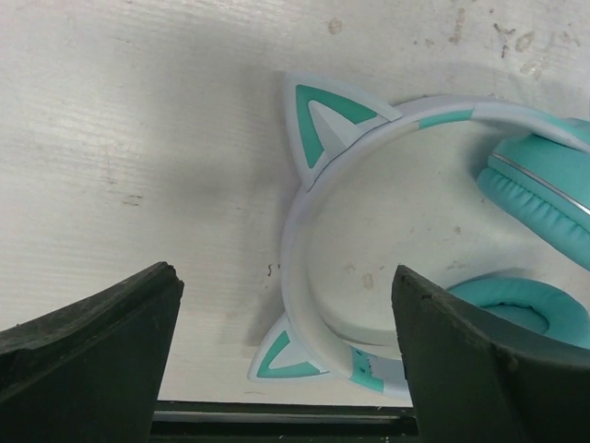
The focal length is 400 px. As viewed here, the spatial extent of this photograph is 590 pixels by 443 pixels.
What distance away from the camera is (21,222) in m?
0.193

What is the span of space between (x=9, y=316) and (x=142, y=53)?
15.8cm

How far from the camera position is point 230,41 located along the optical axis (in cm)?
17.7

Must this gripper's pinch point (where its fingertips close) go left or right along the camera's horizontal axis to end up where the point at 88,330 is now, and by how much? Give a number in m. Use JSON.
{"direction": "left", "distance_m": 0.040}

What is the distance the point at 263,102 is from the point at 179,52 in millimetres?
43

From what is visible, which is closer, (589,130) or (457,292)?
(589,130)

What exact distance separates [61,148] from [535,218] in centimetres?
21.8

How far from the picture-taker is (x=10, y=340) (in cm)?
7.7

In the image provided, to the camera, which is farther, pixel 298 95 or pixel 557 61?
pixel 557 61

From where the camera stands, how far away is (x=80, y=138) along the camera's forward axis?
0.182 meters

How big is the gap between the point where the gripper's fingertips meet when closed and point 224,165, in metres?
0.075

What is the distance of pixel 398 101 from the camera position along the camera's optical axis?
0.665 ft

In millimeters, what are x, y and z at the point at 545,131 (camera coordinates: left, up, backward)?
(-110, 39, -173)

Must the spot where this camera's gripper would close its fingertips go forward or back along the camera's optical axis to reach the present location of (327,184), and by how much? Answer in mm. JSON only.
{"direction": "forward", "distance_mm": 36}

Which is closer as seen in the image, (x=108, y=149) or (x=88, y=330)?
(x=88, y=330)

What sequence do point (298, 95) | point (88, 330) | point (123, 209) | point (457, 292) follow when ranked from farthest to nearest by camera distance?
point (457, 292), point (123, 209), point (298, 95), point (88, 330)

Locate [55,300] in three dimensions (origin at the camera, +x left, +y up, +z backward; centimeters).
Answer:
(13.0, -4.3, -21.5)

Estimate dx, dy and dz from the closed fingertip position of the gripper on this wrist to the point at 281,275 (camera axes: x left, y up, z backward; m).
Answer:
(0.002, -0.010, -0.062)

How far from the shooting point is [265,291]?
237 millimetres

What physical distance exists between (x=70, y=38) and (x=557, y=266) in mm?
314

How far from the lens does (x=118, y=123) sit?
0.598 ft

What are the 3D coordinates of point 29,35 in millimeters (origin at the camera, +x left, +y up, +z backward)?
(108, 76, -162)

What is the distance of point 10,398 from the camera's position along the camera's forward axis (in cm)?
6.2

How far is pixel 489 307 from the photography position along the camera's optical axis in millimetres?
252

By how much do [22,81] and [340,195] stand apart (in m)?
0.156

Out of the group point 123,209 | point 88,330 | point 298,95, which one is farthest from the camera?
point 123,209

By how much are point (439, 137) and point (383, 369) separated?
0.142 meters
